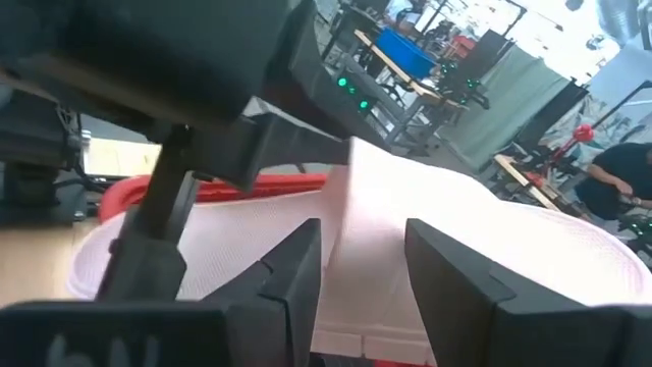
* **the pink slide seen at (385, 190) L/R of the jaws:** Right
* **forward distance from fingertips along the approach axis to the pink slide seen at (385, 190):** 31mm
